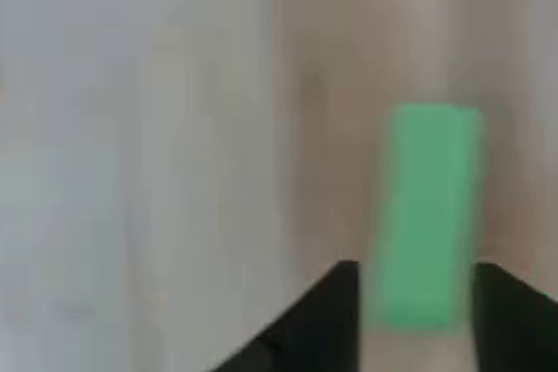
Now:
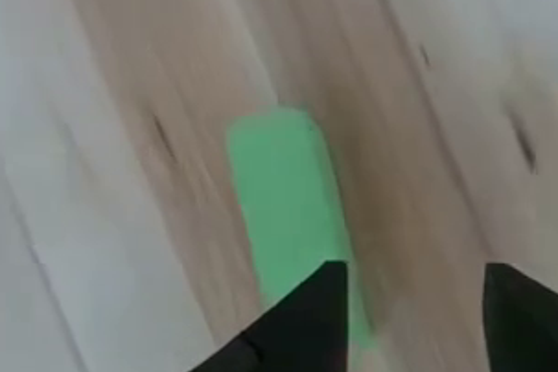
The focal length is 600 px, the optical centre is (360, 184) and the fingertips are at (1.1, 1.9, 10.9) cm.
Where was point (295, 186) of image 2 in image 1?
[441, 177]
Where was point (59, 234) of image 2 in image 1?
[169, 158]
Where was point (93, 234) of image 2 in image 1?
[207, 161]
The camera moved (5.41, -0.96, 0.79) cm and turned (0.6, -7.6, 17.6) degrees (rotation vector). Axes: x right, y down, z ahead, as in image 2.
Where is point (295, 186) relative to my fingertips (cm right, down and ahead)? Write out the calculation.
In image 1: (441, 177)
Lens distortion: small
Corrected for the turn = (441, 177) rotated by (-0.6, 7.6, -17.6) degrees = (518, 146)
Shift in x = 518 - 295 = 223 px
Pixels from centre = 518 - 360 = 158 px
Depth = (focal length · move right - pixels from centre · move ahead) / shift = (600 · 5.41 - 158 · 0.79) / 223 = (3246 - 124.82) / 223 = 3121.18 / 223 = 14.0 cm
Right of the camera = (x - centre x) · depth / focal length = (295 - 360) · 14.0 / 600 = -1.5 cm
Down from the camera = (y - centre y) · depth / focal length = (186 - 184) · 14.0 / 600 = 0.0 cm
Offset = (right, down, depth) - fingertips = (-1.5, 0.0, 14.0) - (1.1, 1.9, 10.9) = (-2.6, -1.9, 3.1) cm
Is that point where the fingertips would close? no
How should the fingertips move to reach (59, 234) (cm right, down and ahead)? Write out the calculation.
In image 1: (169, 158)
Lens distortion: small
Corrected for the turn = (169, 158) rotated by (-0.6, 7.6, -17.6) degrees = (254, 210)
Shift in x = 254 - 59 = 195 px
Pixels from centre = 254 - 360 = -106 px
Depth = (focal length · move right - pixels from centre · move ahead) / shift = (600 · 5.41 - (-106) · 0.79) / 195 = (3246 - (-83.74)) / 195 = 3329.74 / 195 = 17.1 cm
Right of the camera = (x - centre x) · depth / focal length = (59 - 360) · 17.1 / 600 = -8.6 cm
Down from the camera = (y - centre y) · depth / focal length = (234 - 184) · 17.1 / 600 = 1.4 cm
Offset = (right, down, depth) - fingertips = (-8.6, 1.4, 17.1) - (1.1, 1.9, 10.9) = (-9.7, -0.5, 6.2) cm
Is that point where the fingertips would close? no
